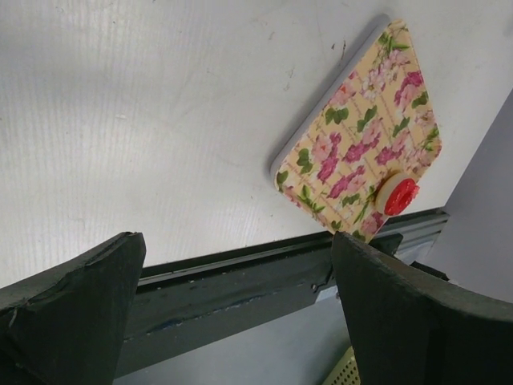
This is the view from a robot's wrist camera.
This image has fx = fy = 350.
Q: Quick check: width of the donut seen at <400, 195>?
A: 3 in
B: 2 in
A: A
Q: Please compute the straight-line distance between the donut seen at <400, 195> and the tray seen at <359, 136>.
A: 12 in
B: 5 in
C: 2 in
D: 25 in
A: B
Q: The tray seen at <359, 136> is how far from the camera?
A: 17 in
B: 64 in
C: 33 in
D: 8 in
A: A
